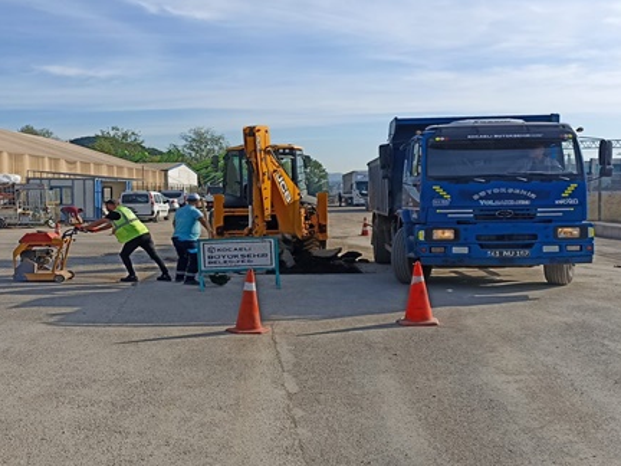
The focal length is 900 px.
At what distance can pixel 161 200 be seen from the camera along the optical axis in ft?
149

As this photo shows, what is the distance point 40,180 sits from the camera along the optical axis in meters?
41.1

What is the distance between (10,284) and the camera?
50.4 ft

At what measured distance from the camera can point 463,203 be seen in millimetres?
12980

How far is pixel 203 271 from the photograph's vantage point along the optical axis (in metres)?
14.0

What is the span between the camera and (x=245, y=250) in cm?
1414

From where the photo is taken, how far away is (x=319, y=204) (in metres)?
17.9

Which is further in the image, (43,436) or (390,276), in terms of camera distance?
(390,276)

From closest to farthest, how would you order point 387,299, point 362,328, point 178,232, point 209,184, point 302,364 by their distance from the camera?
1. point 302,364
2. point 362,328
3. point 387,299
4. point 178,232
5. point 209,184

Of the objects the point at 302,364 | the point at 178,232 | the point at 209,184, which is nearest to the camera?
the point at 302,364

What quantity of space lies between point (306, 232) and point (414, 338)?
8.45 m

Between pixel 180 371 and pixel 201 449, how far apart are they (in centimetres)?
236

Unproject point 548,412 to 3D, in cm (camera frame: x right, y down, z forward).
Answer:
(174, 131, 665)

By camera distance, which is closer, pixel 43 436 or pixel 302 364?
pixel 43 436

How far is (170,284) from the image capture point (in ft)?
49.8

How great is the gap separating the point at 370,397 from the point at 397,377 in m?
0.76

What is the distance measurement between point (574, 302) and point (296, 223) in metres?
6.52

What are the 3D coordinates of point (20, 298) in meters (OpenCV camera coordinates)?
(-4.35, 0.98, 13.29)

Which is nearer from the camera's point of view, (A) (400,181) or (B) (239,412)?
(B) (239,412)

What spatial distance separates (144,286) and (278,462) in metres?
9.58

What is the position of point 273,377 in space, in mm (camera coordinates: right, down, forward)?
(-322, 1265, 7839)

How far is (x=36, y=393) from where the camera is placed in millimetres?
7254

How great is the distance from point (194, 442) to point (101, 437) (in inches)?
25.6
